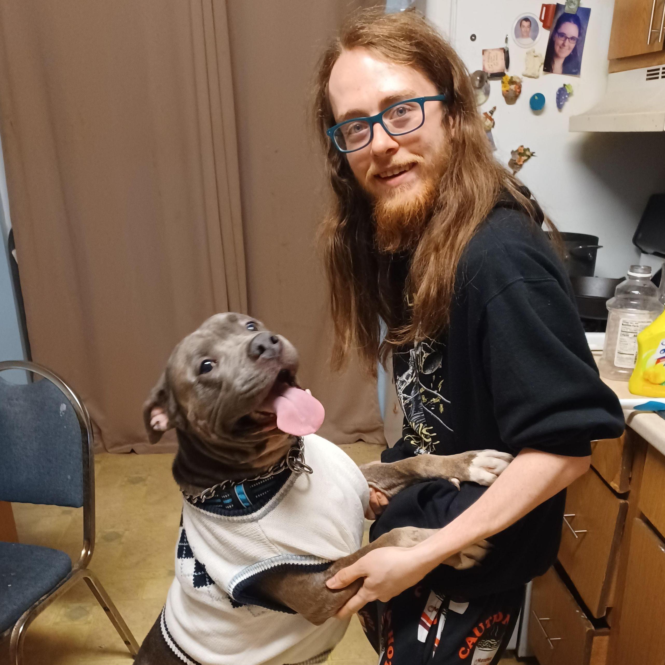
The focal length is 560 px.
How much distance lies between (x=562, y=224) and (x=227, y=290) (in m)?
1.73

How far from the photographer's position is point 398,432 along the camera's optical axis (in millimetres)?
2742

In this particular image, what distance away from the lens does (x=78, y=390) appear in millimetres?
3236

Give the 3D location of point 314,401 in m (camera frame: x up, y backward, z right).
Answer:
(-0.13, -1.08, -0.03)

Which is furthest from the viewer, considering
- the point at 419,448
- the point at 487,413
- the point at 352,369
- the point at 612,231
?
the point at 352,369

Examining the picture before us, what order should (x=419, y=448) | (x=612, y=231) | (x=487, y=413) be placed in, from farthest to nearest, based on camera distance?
(x=612, y=231)
(x=419, y=448)
(x=487, y=413)

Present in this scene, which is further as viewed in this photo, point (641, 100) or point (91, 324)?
point (91, 324)

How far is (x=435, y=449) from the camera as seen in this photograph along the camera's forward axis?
119cm

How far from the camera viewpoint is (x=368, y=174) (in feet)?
3.80

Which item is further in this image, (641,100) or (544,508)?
(641,100)

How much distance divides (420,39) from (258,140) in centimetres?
190

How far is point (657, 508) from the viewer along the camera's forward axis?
4.35 feet

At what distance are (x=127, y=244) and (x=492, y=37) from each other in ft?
6.71

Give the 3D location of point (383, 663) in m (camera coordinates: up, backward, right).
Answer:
(-0.68, -1.14, 0.11)

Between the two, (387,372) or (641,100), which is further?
(641,100)

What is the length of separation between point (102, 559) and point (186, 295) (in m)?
1.39

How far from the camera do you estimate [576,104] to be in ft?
7.60

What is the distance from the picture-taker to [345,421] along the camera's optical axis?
10.8 feet

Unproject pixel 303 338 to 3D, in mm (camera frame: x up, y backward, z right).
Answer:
(-35, -3154, -165)

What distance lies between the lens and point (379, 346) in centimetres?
139

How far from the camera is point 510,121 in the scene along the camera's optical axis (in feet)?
7.66

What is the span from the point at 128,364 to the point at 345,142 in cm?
241

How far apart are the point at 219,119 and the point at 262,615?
7.72 ft
